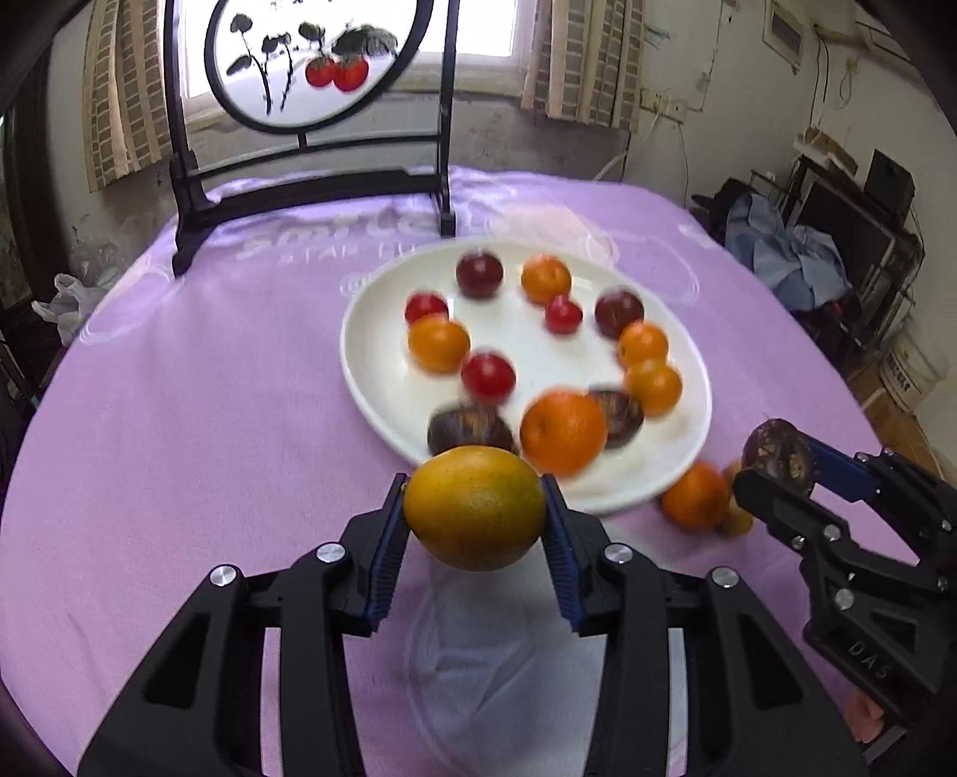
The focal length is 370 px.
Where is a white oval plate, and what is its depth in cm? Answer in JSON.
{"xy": [396, 397], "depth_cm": 21.8}
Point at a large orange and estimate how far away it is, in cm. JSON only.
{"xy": [563, 433], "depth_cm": 17.0}
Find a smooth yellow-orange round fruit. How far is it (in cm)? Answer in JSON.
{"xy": [473, 502], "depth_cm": 9.3}
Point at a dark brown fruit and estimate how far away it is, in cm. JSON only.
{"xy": [622, 413], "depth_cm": 19.9}
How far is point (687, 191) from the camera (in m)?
1.03
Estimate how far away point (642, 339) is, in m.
0.24
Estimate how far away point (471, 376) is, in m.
0.21
